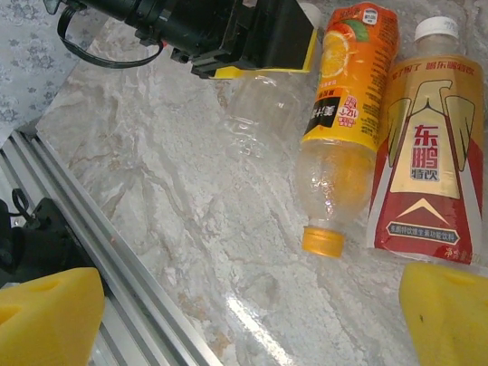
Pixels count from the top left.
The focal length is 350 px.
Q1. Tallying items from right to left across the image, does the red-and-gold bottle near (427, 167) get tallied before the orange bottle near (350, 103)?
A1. Yes

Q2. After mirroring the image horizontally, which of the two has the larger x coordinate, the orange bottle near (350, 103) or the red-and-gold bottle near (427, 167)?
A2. The orange bottle

